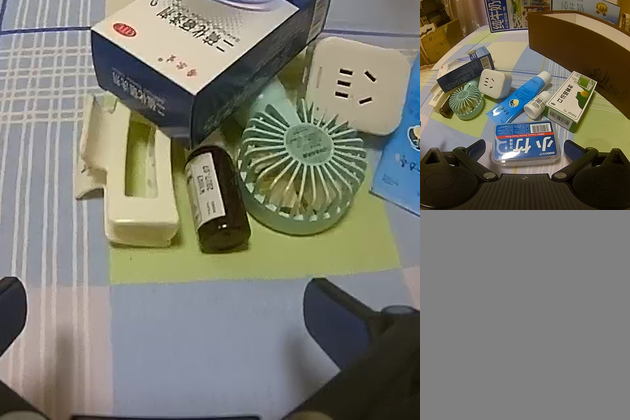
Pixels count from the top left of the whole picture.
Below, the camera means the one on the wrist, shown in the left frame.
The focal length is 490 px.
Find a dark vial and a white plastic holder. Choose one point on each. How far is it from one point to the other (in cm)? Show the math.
Dark vial: at (216, 195), depth ~ 21.4 cm
White plastic holder: at (132, 176), depth ~ 21.7 cm
Gap across the image ~ 3.8 cm
Depth gap = 21.7 - 21.4 = 0.3 cm
Straight-line distance = sqrt(gap across the image**2 + depth gap**2) = sqrt(3.8**2 + 0.3**2) = 3.8 cm
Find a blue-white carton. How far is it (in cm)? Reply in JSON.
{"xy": [212, 37], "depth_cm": 20.5}
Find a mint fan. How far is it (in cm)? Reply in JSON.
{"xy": [301, 169], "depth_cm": 21.4}
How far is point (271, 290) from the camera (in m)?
0.21
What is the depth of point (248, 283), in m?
0.22
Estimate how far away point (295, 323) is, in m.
0.21
